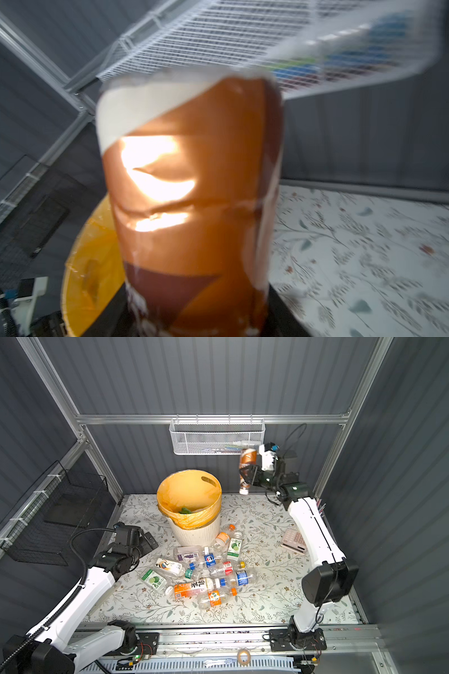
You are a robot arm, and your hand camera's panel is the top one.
The orange liner located at 90,262 has a depth from the camera of 316 mm.
In this image, the depth of pixel 91,240 is roughly 332 mm.
The distance from the orange liner located at 90,262 to pixel 59,70 is 585 mm.
Ranking pixel 316,306 and pixel 292,36 by depth, the farther comes out as pixel 316,306.
Of pixel 59,70 and pixel 388,114, the lower depth value goes to pixel 388,114.
